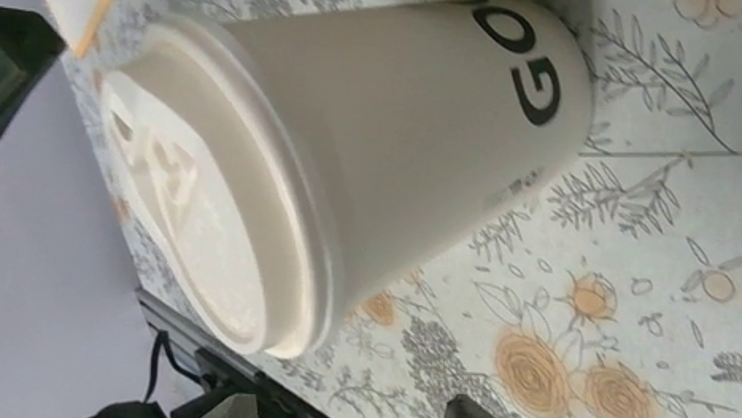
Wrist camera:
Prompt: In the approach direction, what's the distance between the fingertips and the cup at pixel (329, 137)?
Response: Around 0.043 m to go.

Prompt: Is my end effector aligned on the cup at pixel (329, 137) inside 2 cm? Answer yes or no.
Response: no

